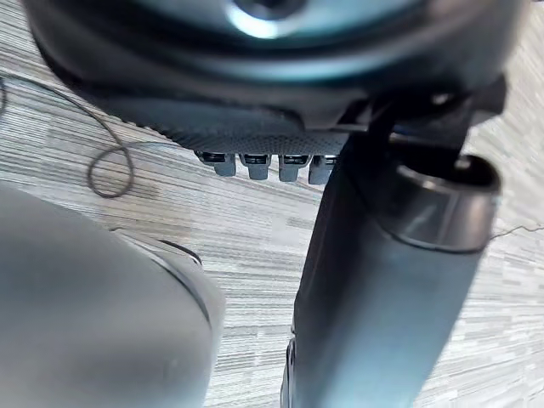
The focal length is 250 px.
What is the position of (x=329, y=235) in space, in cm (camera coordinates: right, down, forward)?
(1.0, 0.4, 5.5)

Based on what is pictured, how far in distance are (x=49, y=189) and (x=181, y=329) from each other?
46.6 cm

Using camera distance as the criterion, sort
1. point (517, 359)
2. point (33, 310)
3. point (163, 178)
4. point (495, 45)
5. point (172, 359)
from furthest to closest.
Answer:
point (517, 359) → point (163, 178) → point (172, 359) → point (33, 310) → point (495, 45)

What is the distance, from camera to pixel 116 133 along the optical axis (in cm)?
48.3

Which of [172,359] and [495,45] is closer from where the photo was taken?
[495,45]

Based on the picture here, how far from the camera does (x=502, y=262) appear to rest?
1.123m

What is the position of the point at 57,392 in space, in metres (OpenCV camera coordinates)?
(-0.071, 0.055, 0.078)

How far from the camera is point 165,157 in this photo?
52.0 cm

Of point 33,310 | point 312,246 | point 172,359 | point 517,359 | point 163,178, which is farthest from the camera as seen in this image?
point 517,359

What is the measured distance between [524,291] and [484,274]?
397mm

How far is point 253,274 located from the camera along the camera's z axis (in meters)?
0.618

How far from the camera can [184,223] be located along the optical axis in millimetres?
537

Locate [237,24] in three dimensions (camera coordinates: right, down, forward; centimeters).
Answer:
(-0.6, -2.7, 3.6)

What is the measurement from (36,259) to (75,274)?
15 mm

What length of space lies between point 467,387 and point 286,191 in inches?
44.15

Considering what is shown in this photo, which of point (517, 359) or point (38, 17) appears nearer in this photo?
point (38, 17)

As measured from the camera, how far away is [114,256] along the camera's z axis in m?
0.130

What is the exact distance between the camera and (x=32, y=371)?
0.248 ft

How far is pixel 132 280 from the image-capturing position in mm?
129

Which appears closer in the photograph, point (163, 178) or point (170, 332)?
point (170, 332)

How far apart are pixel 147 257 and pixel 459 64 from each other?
0.175 meters

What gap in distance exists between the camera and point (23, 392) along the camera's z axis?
2.79 inches

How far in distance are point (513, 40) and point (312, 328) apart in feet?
0.219
